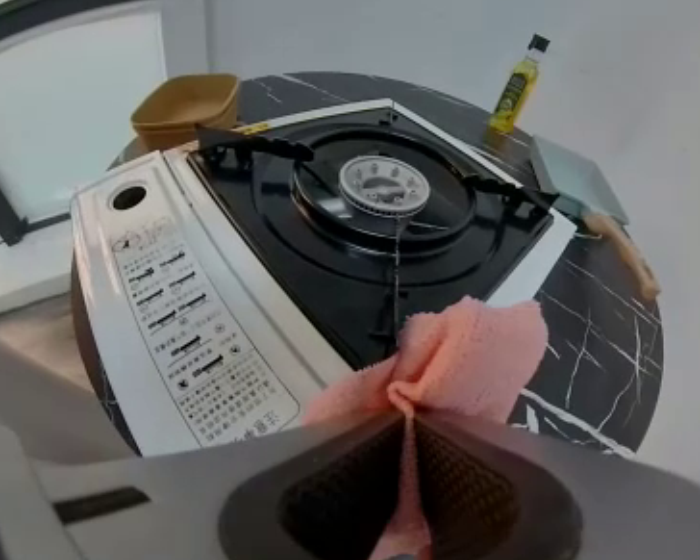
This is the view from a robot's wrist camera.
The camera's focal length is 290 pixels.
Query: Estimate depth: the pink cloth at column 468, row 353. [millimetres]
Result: Approx. 101 mm.
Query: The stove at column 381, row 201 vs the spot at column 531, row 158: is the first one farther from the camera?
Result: No.
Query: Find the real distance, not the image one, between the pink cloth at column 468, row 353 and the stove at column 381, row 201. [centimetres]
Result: Approx. 13.1 cm.
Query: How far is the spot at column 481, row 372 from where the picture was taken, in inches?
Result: Approx. 4.0 in.
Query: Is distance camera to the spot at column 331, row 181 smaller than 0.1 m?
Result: No.
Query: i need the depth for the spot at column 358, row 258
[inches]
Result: Approx. 6.3 in.
